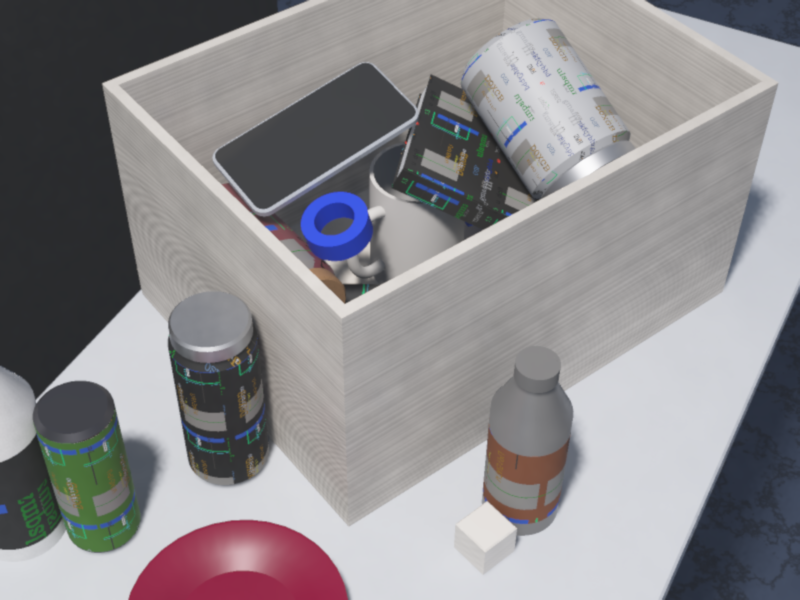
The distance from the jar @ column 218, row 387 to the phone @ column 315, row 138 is 24 cm.
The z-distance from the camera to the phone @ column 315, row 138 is 101 cm.
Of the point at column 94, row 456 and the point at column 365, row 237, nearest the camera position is the point at column 94, row 456.
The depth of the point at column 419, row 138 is 101 cm.
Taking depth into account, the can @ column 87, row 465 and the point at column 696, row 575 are 131 cm apart.
